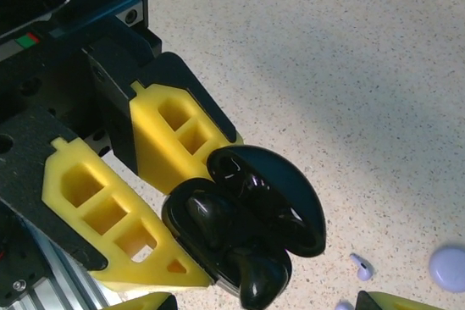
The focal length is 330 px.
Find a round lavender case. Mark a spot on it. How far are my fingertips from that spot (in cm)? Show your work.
Where the fingertips would meet: pixel (266, 307), depth: about 9.3 cm
Round lavender case: pixel (453, 268), depth: about 35.6 cm
Forward = object depth - fingertip depth = 35.6 - 9.3 = 26.3 cm
Right of the fingertips: about 20.7 cm
Down from the fingertips: about 5.6 cm
Total distance = sqrt(forward^2 + right^2 + down^2) = sqrt(26.3^2 + 20.7^2 + 5.6^2) = 33.9 cm
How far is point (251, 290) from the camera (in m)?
0.10
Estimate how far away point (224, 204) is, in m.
0.10
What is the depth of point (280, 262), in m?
0.11
